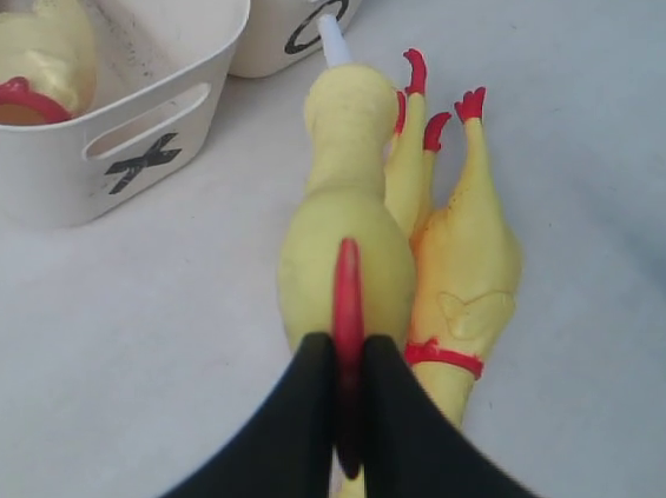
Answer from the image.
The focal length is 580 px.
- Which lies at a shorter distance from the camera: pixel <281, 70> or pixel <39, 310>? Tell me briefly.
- Comparing pixel <281, 70> with pixel <39, 310>, the nearer to the camera is pixel <39, 310>.
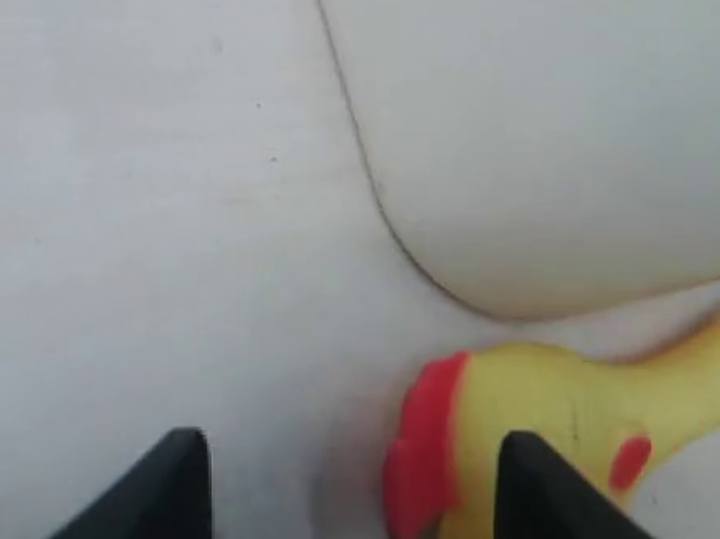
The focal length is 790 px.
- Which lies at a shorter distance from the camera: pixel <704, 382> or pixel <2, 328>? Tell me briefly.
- Comparing pixel <704, 382> with pixel <2, 328>, the nearer to the camera is pixel <2, 328>.
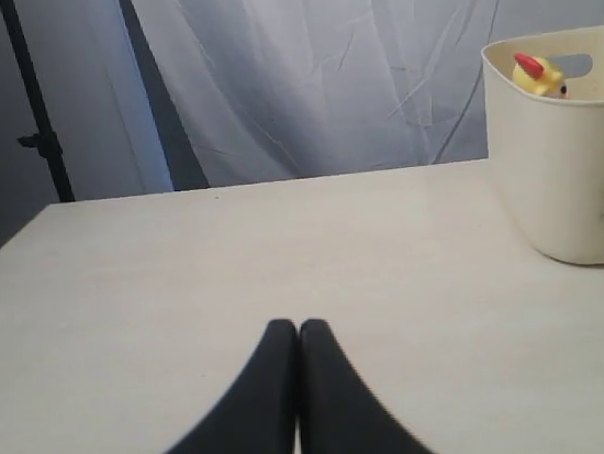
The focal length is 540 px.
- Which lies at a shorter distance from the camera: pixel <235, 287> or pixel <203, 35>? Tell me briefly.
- Comparing pixel <235, 287> with pixel <203, 35>, the nearer to the camera is pixel <235, 287>.
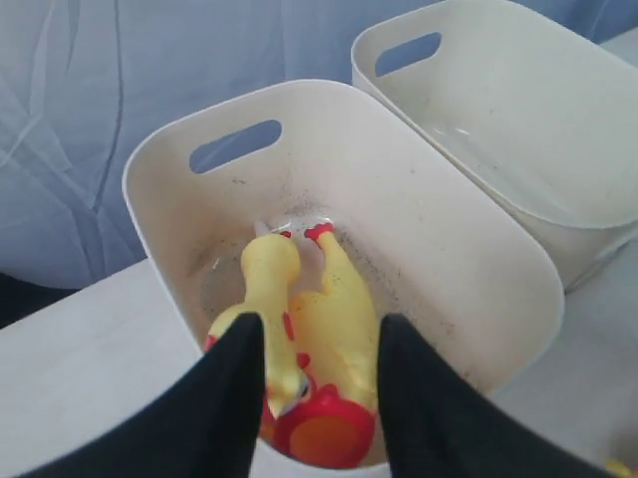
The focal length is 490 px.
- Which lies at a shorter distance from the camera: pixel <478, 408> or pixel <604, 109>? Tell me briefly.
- Comparing pixel <478, 408> with pixel <604, 109>, the nearer to the camera is pixel <478, 408>.
